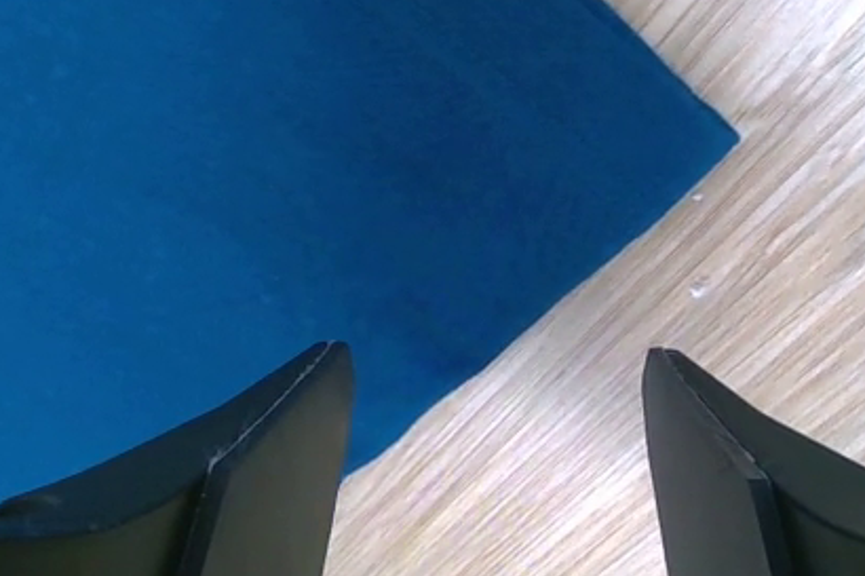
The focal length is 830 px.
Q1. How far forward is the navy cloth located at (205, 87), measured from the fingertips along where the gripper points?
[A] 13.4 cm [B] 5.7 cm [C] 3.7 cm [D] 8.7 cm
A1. B

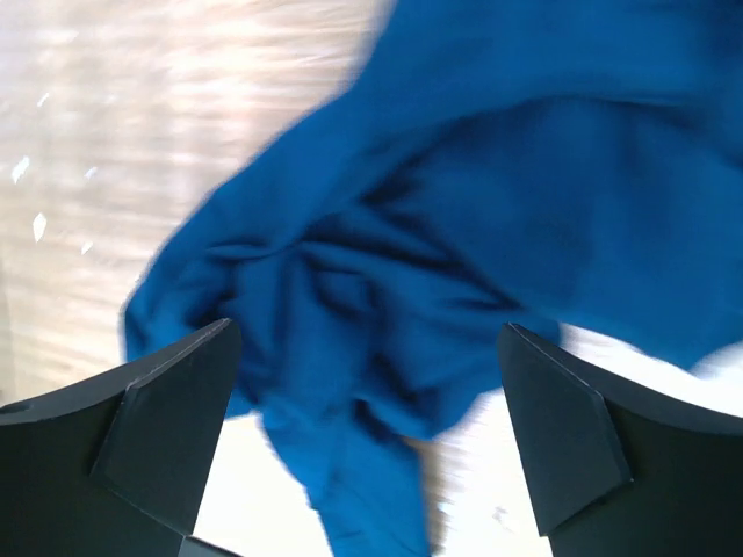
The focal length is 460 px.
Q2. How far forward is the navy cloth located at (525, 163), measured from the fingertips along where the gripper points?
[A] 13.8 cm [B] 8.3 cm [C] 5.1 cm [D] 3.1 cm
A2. B

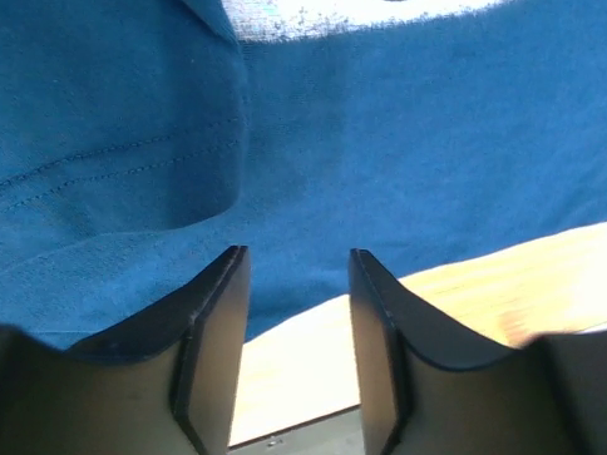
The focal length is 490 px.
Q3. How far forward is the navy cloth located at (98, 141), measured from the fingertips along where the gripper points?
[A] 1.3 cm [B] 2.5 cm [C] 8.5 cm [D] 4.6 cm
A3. A

